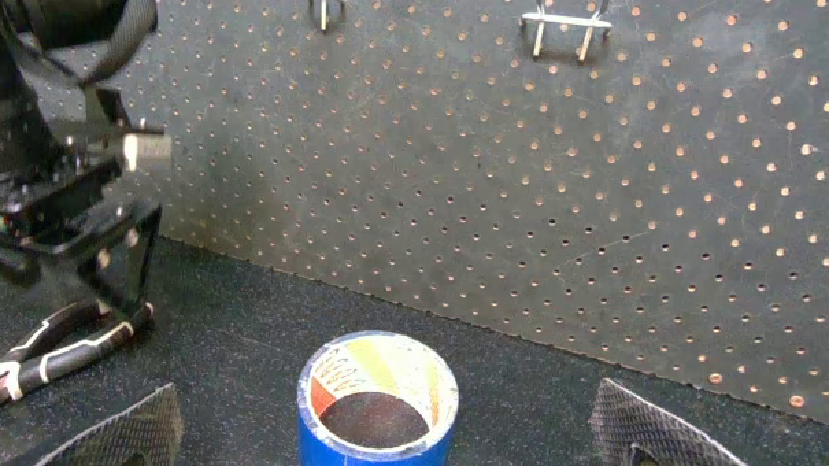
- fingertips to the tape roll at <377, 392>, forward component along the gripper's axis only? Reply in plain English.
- The remaining forward travel before the fingers are even with the tape roll at <377, 392> is 15.1 centimetres.
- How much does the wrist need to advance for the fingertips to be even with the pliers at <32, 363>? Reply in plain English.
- The forward offset of the pliers at <32, 363> from the gripper's fingertips along the tool axis is 13.6 centimetres.
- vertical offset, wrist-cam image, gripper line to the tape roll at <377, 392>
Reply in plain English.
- According to the wrist camera, the tape roll at <377, 392> sits relative to the claw's center line at 15.7 centimetres down.
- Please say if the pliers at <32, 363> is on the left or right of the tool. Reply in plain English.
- From the hand's current position, the pliers at <32, 363> are to the left.
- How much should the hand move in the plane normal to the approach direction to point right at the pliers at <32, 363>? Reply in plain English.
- To line the gripper up with the pliers at <32, 363> in its own frame, it should move 22.8 centimetres left and 12.2 centimetres down.
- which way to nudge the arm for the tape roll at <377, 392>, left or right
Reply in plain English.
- The tape roll at <377, 392> is positioned to the gripper's left.
